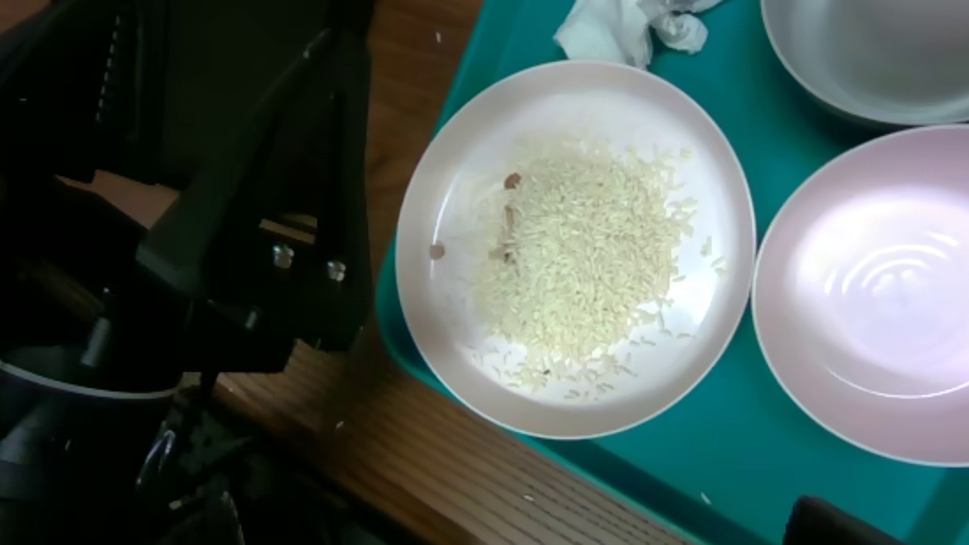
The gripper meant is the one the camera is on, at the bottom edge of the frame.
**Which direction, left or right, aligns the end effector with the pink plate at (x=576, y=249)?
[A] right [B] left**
A

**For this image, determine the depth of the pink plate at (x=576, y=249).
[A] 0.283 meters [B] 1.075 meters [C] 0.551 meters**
A

